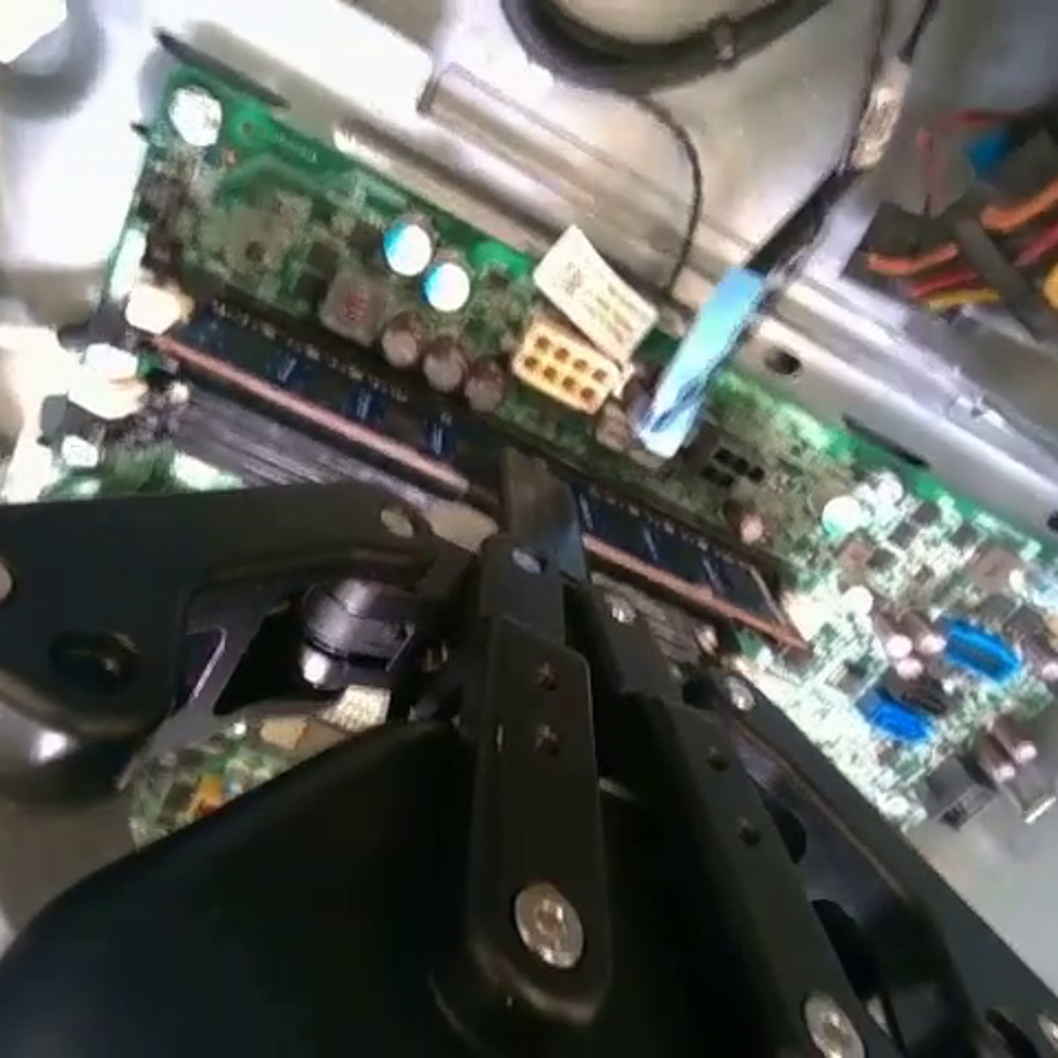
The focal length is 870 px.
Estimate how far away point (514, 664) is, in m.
0.091
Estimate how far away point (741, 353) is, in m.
0.185
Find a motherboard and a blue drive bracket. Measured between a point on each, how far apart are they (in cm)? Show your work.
Motherboard: pixel (300, 298), depth ≈ 16.8 cm
Blue drive bracket: pixel (668, 417), depth ≈ 16.0 cm
Offset across the image ≈ 7.3 cm
Depth offset = 16.8 − 16.0 = 0.8 cm
Distance = √(offset across the image² + depth offset²) = √(7.3² + 0.8²) = 7.3 cm
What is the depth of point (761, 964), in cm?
6.6
